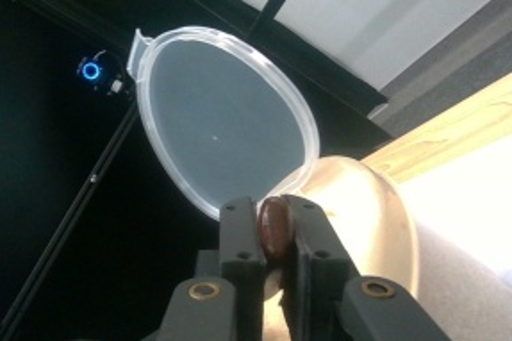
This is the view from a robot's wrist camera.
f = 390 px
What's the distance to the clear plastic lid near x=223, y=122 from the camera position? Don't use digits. twenty-five centimetres
